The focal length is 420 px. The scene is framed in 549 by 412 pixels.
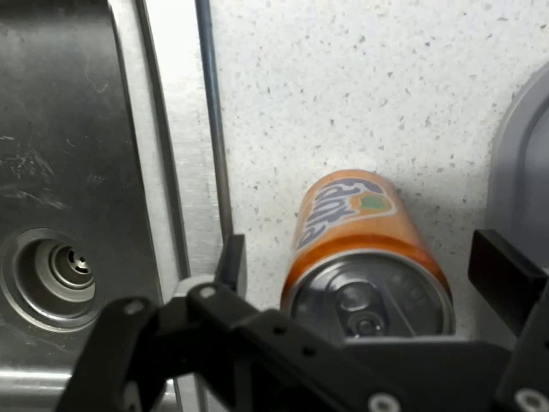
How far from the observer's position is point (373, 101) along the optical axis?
0.209 meters

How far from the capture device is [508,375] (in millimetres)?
74

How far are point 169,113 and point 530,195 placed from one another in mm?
191

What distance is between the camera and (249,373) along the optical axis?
3.75 inches

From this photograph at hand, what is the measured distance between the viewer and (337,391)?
71 mm

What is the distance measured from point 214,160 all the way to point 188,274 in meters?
0.073

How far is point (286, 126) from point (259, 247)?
0.071 m

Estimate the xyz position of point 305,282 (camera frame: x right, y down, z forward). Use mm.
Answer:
(10, 24, 132)

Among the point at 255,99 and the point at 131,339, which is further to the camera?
the point at 255,99

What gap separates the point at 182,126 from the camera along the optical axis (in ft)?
0.726

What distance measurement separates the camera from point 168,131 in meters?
0.225

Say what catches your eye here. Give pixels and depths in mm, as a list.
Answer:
- steel sink (187, 115): 219 mm

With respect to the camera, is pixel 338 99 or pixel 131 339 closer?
pixel 131 339

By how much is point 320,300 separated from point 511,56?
0.153m

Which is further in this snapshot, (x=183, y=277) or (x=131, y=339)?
(x=183, y=277)

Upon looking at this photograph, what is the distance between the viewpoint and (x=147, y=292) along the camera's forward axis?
420 mm

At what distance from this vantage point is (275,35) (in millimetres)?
206

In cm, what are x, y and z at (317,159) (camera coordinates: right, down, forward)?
(2.3, -2.5, 22.2)
